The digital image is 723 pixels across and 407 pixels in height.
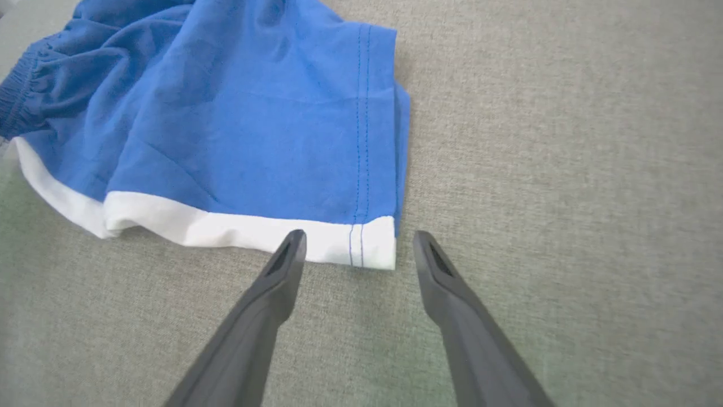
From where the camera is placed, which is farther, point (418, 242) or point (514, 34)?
point (514, 34)

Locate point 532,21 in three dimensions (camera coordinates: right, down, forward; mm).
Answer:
(109, -113, 170)

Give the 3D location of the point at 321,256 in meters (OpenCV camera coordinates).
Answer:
(-0.017, 0.025, 0.127)

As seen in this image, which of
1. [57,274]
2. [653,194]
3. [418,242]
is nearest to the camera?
[418,242]

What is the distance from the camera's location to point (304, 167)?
5.44 inches

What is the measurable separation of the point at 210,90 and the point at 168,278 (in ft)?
0.341

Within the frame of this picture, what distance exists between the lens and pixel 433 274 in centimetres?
8.4

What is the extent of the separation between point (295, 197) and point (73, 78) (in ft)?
0.556

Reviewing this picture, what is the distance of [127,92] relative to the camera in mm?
169

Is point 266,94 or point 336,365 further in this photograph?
point 266,94

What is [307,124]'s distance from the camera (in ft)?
0.480

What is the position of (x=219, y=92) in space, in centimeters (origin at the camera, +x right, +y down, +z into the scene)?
(-8.0, -6.3, 15.8)

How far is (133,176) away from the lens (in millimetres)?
127

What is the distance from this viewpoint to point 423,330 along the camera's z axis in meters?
0.115

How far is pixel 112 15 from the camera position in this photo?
0.176 m

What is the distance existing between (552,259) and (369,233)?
7.8cm

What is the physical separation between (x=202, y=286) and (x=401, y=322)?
0.097 metres

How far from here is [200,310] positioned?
5.23 inches

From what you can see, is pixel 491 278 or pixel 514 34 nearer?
pixel 491 278

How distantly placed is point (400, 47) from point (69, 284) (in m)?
0.235

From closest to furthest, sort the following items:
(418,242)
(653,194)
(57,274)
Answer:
(418,242) < (653,194) < (57,274)

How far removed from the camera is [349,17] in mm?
188

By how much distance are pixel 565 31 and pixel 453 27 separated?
2.62 inches
